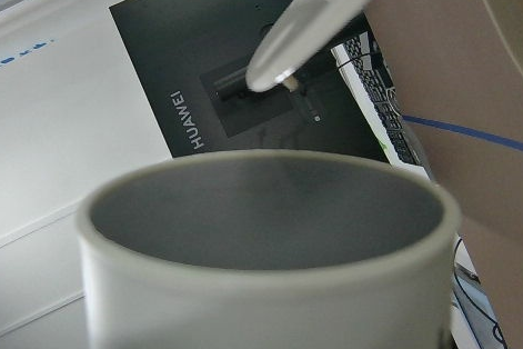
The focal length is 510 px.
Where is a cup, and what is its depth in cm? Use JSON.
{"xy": [257, 261], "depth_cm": 14.5}
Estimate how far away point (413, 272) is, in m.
0.094
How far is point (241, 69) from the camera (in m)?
0.797
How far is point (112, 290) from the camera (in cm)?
9.3
